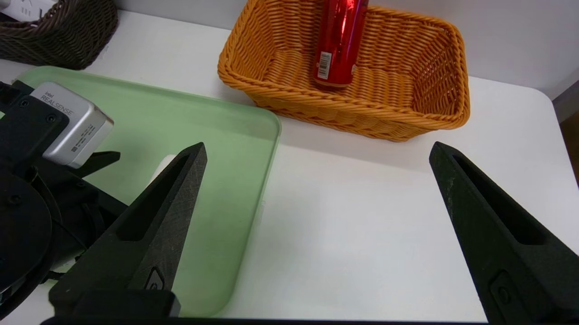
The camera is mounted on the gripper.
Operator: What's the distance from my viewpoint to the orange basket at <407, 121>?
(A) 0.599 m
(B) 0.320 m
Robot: (B) 0.320 m
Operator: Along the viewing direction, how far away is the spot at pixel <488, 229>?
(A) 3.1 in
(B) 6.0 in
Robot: (A) 3.1 in
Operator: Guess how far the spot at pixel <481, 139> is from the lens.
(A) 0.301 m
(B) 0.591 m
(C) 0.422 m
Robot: (C) 0.422 m
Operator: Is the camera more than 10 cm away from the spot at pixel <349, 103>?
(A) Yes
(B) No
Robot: (A) Yes
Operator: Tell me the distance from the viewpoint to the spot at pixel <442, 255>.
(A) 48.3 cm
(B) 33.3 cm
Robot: (B) 33.3 cm
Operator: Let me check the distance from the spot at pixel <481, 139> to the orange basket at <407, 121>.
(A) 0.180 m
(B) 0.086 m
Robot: (A) 0.180 m
